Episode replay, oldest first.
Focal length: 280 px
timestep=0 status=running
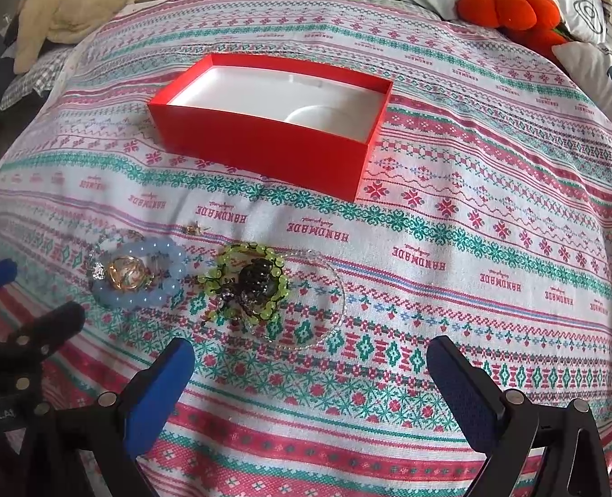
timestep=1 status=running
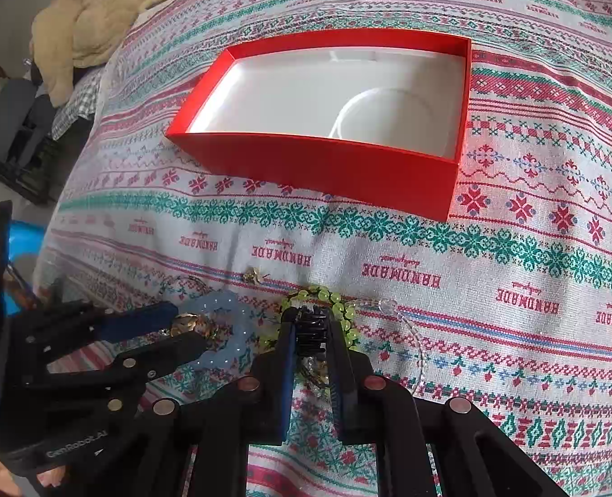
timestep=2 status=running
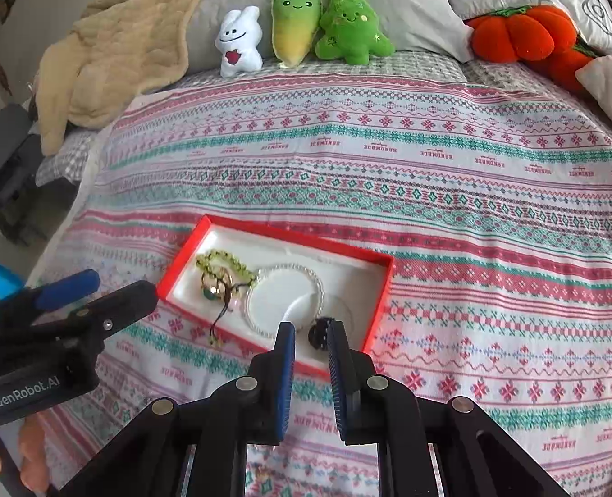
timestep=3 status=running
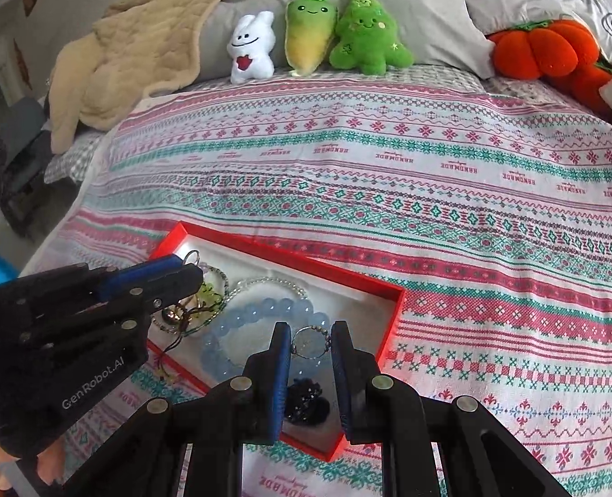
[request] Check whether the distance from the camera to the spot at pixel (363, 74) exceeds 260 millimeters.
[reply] yes
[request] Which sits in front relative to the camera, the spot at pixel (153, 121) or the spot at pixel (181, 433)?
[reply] the spot at pixel (181, 433)
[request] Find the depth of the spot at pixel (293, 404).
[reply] 114 millimeters
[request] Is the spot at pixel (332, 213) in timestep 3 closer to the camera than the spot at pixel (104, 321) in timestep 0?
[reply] no
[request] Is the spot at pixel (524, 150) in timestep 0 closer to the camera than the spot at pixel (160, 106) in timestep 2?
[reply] yes
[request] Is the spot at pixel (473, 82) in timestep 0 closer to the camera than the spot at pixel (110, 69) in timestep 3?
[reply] yes
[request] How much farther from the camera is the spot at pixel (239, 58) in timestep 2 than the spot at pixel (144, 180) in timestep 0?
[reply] 307 millimeters
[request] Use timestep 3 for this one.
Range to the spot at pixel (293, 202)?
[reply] 244 millimeters
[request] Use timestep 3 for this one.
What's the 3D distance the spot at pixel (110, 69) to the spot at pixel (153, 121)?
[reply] 525 millimeters
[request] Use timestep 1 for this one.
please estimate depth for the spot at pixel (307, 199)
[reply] 168 millimeters
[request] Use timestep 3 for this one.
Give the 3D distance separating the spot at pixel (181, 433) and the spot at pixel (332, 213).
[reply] 196 millimeters
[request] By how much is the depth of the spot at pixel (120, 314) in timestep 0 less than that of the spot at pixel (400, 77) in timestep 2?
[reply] 212 millimeters
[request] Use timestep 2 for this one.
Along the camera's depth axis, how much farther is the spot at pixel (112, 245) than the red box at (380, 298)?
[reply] 152 millimeters
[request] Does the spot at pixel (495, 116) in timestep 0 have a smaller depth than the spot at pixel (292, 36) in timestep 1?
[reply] no
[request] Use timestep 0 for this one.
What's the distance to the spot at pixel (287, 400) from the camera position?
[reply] 126 millimeters
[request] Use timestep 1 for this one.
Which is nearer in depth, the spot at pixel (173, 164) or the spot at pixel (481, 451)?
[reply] the spot at pixel (481, 451)
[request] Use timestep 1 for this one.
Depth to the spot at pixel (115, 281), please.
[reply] 217 millimeters
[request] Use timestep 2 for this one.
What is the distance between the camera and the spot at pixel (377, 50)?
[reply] 461 millimeters
